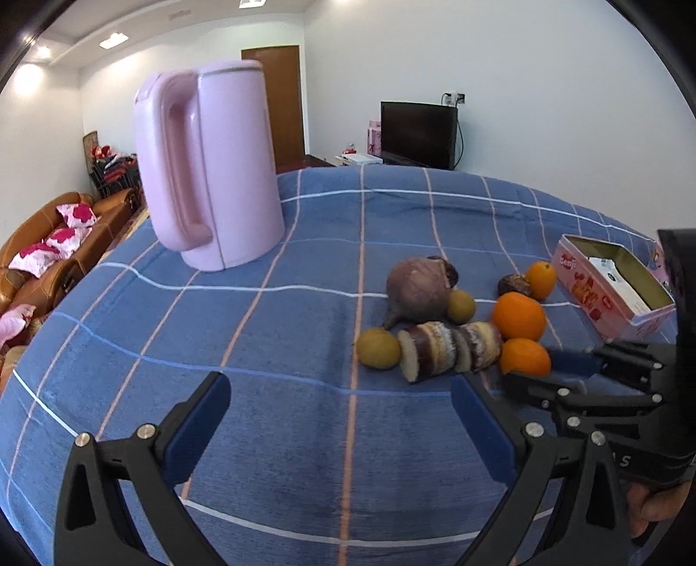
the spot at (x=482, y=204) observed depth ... 0.309m
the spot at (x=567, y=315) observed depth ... 0.195m
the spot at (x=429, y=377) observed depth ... 0.161m
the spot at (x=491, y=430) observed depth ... 0.068m
